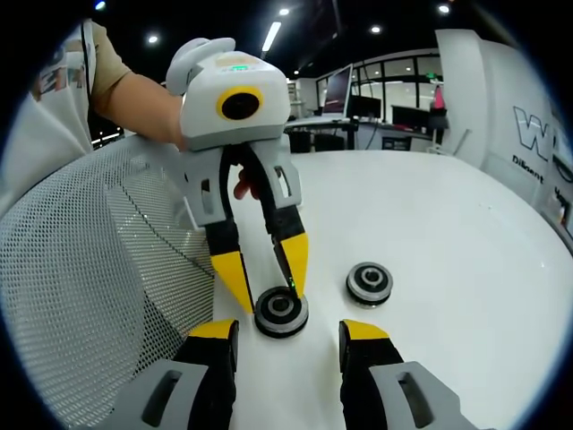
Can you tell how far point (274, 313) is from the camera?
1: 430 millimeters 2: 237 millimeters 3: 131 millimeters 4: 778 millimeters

3

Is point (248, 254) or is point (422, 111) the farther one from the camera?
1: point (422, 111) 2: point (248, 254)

1

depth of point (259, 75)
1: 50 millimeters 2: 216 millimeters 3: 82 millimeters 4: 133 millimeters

3

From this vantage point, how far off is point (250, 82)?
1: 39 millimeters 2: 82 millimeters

2

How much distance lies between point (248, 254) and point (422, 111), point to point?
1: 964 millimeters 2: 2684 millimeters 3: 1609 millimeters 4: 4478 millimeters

2

